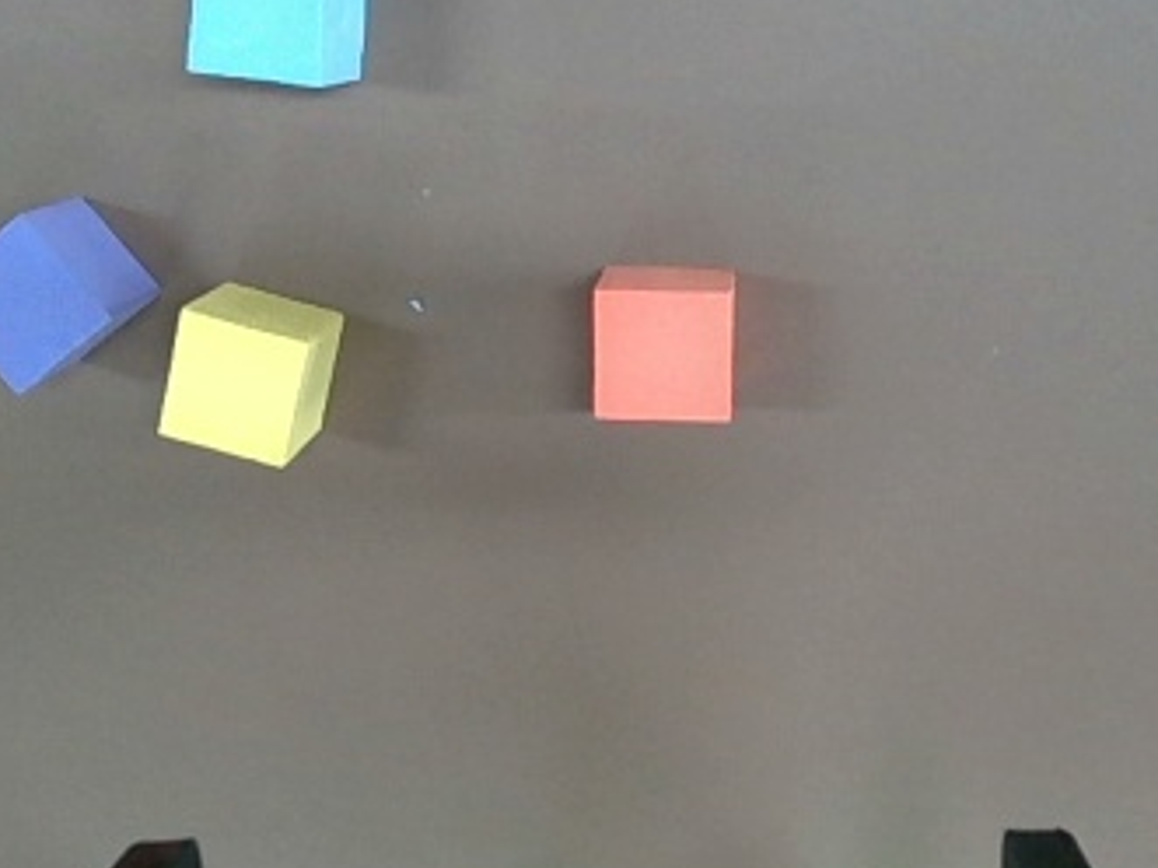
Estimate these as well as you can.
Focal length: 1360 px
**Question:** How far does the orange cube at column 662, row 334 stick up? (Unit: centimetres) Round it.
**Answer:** I'd say 6 centimeters.

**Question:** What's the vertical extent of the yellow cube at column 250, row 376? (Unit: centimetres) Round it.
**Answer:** I'd say 6 centimeters.

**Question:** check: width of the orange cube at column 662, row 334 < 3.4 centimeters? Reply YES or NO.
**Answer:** NO

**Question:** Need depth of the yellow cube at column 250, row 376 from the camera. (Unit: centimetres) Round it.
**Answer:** Somewhere near 61 centimeters.

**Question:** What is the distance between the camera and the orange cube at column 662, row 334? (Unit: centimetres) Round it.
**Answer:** The camera is 60 centimeters from the orange cube at column 662, row 334.

